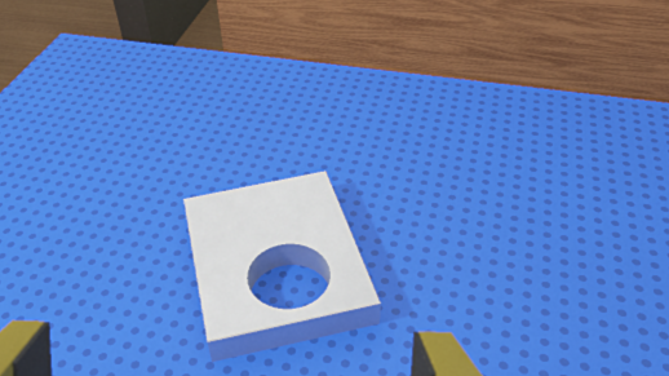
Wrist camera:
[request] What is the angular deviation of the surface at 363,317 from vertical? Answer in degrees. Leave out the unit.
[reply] 0
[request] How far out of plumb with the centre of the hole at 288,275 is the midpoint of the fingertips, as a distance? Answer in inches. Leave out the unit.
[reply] 5.0
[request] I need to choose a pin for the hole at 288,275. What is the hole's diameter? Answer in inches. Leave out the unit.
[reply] 1.6
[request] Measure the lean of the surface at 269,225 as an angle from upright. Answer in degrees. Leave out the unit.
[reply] 90
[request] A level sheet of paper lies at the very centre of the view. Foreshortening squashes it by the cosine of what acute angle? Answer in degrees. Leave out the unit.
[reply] 47
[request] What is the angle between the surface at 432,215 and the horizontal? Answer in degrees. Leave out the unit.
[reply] 0
